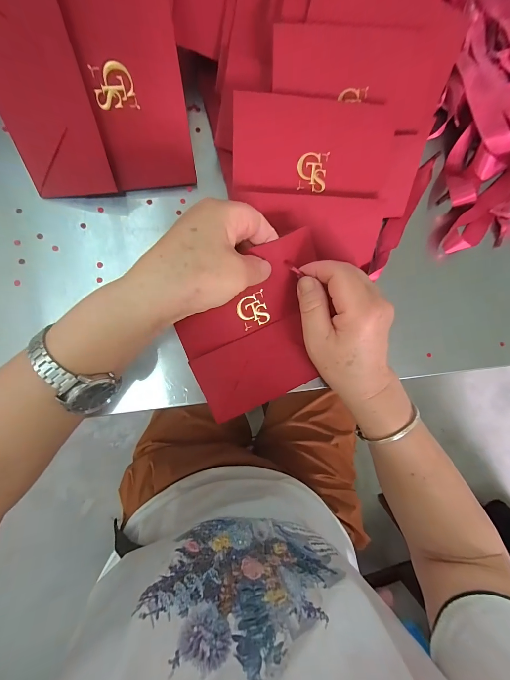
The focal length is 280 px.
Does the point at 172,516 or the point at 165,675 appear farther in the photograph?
the point at 172,516

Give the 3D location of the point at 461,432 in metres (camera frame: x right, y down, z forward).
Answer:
(0.891, 0.398, 1.206)

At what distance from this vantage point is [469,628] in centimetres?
20.1

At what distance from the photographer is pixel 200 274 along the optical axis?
164mm

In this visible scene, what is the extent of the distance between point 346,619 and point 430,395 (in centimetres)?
116.6

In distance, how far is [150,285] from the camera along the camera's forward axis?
15.7 centimetres

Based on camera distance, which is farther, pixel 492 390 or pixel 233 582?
pixel 492 390

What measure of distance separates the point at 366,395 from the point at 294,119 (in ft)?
0.79

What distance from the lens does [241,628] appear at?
203 mm

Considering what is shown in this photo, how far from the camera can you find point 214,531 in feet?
0.92

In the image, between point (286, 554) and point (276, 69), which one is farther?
point (286, 554)

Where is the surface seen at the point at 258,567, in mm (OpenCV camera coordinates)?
(3, 206, 252)

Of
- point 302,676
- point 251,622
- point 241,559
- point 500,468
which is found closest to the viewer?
point 302,676

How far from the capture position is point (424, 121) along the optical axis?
0.26 m

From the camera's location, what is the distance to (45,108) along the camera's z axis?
0.701 ft

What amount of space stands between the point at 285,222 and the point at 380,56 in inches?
6.11

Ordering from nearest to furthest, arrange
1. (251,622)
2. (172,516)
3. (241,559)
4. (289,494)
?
1. (251,622)
2. (241,559)
3. (172,516)
4. (289,494)

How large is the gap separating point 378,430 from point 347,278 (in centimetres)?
13.3

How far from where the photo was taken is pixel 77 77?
0.667 feet

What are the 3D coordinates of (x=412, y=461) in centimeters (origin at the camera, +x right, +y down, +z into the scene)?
(13.8, 10.7, 24.5)

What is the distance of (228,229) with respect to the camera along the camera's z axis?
0.18 meters

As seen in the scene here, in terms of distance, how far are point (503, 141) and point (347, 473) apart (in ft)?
1.51

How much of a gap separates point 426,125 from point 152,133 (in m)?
0.25
